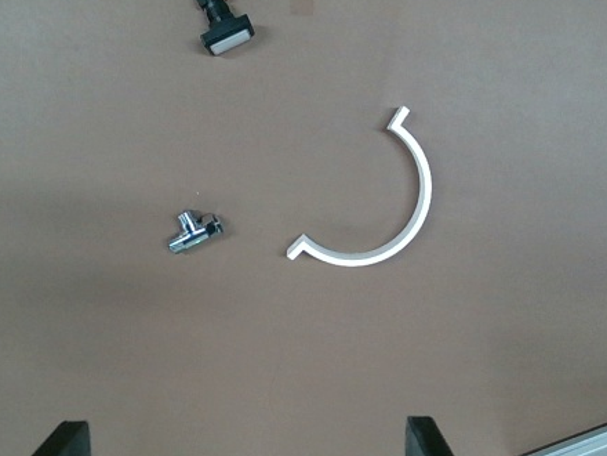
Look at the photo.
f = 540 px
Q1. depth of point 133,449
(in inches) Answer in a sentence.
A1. The range from the camera to point 133,449 is 24.3 in.

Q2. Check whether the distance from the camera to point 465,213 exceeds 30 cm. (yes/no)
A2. Yes.

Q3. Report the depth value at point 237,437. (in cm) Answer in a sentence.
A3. Along the camera's viewing axis, point 237,437 is 61.8 cm out.

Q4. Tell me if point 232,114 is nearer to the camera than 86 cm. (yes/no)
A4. Yes.

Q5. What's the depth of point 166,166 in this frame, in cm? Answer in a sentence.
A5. The camera is separated from point 166,166 by 55.9 cm.

